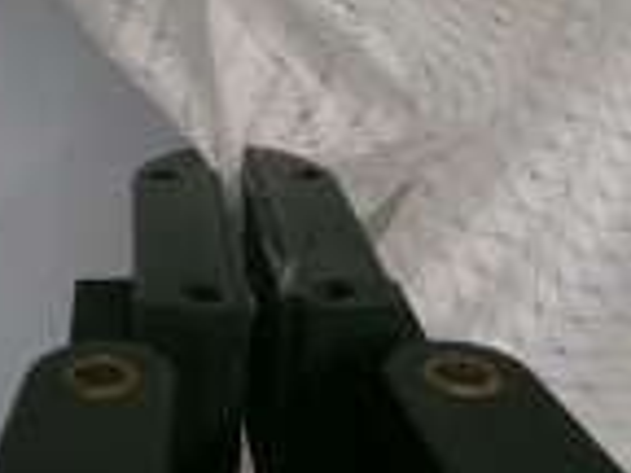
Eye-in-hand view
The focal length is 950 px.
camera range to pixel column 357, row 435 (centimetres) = 8.3
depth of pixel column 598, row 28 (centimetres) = 20.2
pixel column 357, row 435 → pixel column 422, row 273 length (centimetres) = 7.7
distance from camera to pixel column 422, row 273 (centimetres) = 15.8
